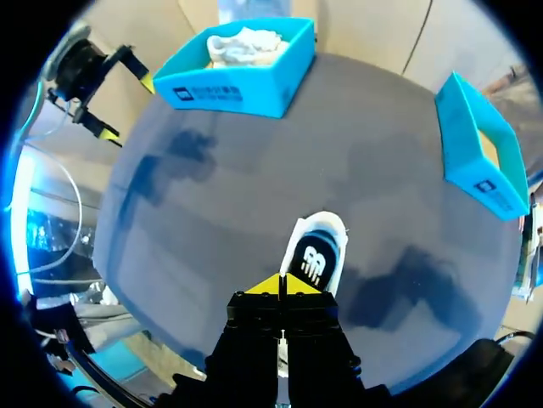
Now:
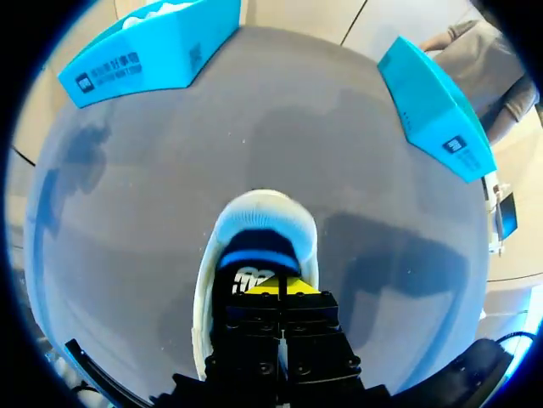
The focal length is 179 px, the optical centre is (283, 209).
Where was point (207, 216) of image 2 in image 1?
[292, 216]
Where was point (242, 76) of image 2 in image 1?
[321, 114]
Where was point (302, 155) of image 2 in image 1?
[357, 186]
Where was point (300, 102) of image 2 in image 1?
[362, 142]
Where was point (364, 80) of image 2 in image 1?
[418, 117]
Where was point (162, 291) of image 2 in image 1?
[252, 256]
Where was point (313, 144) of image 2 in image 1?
[366, 178]
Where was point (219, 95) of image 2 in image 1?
[304, 130]
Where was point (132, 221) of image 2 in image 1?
[239, 210]
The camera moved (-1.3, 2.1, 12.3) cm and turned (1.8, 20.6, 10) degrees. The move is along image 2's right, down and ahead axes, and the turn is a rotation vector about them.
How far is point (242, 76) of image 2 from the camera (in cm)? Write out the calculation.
In image 1: (321, 114)
Lens distortion: too large to triangulate
Estimated depth: about 22.7 cm
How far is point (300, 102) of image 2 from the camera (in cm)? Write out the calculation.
In image 1: (362, 142)
Lens distortion: too large to triangulate
Estimated depth: about 23.5 cm
